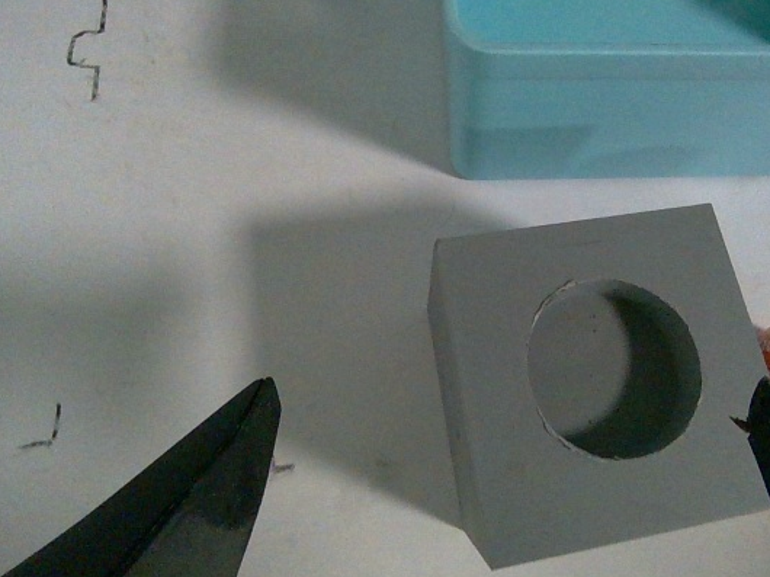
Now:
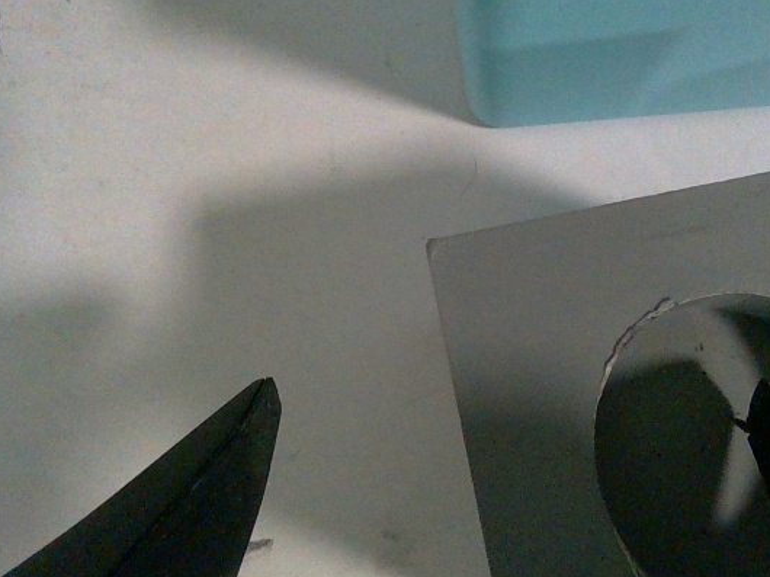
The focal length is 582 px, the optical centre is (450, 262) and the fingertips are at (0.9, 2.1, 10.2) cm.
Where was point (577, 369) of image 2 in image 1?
[517, 317]
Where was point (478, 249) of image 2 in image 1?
[464, 246]
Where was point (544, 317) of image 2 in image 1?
[499, 286]
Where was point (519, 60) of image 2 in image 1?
[490, 138]
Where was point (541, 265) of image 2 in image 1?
[499, 257]
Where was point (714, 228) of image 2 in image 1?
[599, 243]
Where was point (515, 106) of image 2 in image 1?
[485, 167]
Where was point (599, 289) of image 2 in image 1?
[532, 272]
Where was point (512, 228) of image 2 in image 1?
[484, 236]
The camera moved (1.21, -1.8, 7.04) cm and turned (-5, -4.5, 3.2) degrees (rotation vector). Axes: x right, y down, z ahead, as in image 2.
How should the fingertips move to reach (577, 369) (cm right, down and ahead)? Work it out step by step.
In image 1: (517, 317)
Lens distortion: small
Corrected for the turn = (517, 317) rotated by (5, 4.5, -3.2) degrees = (565, 261)
Shift in y = 261 - 369 = -108 px
Pixels from centre = 261 - 262 = -1 px
Depth = (focal length * move down - pixels from centre * move ahead) / shift = (582 * (-1.8) - (-1) * 7.04) / (-108) = (-1047.6 - (-7.04)) / (-108) = -1040.56 / (-108) = 9.6 cm
Right of the camera = (x - centre x) * depth / focal length = (577 - 450) * 9.6 / 582 = 2.1 cm
Down from the camera = (y - centre y) * depth / focal length = (369 - 262) * 9.6 / 582 = 1.8 cm
Offset = (right, down, depth) - fingertips = (2.1, 1.8, 9.6) - (0.9, 2.1, 10.2) = (1.2, -0.3, -0.6) cm
Between the fingers? yes
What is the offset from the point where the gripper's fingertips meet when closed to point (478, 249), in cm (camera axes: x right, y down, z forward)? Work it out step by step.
In image 1: (464, 246)
Lens distortion: small
Corrected for the turn = (464, 246) rotated by (5, 4.5, -3.2) degrees = (508, 193)
Shift in y = 193 - 249 = -56 px
Pixels from centre = 193 - 262 = -69 px
Depth = (focal length * move down - pixels from centre * move ahead) / shift = (582 * (-1.8) - (-69) * 7.04) / (-56) = (-1047.6 - (-485.76)) / (-56) = -561.84 / (-56) = 10.0 cm
Right of the camera = (x - centre x) * depth / focal length = (478 - 450) * 10.0 / 582 = 0.5 cm
Down from the camera = (y - centre y) * depth / focal length = (249 - 262) * 10.0 / 582 = -0.2 cm
Offset = (right, down, depth) - fingertips = (0.5, -0.2, 10.0) - (0.9, 2.1, 10.2) = (-0.4, -2.3, -0.2) cm
Between the fingers? no
